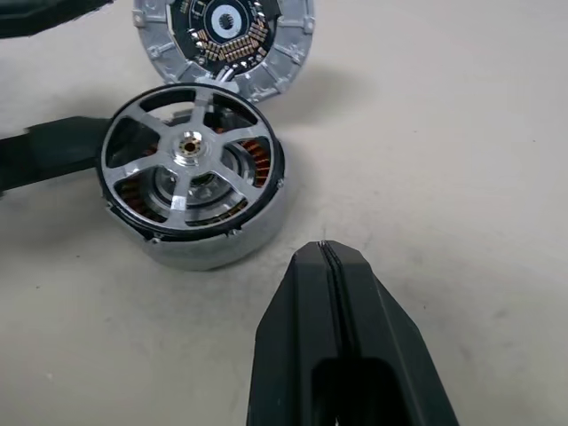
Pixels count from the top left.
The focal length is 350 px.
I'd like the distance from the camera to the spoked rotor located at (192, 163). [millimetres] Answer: 165
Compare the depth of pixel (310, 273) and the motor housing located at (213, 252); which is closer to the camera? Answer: pixel (310, 273)
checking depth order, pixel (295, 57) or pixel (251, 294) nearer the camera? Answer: pixel (251, 294)
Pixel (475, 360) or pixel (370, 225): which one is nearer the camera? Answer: pixel (475, 360)
